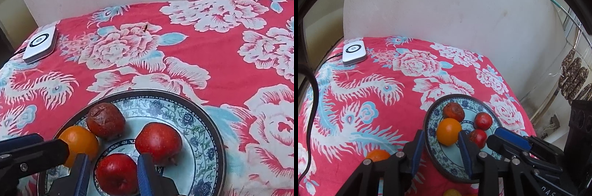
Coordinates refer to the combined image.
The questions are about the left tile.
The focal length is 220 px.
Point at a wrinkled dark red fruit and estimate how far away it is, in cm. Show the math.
Position in the image: (105, 119)
Endpoints: (92, 107), (120, 135)
Size in the image = √((120 - 92)² + (135 - 107)²) = 40 px
Physical size ≈ 3.3 cm
Depth = focal length · physical size / size in the image = 220 · 3.3 / 40 = 18.1 cm
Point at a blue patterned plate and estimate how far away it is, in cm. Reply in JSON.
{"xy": [207, 178], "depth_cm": 13.4}
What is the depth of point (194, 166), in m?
0.148
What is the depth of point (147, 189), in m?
0.090
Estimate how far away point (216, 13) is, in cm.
29.0
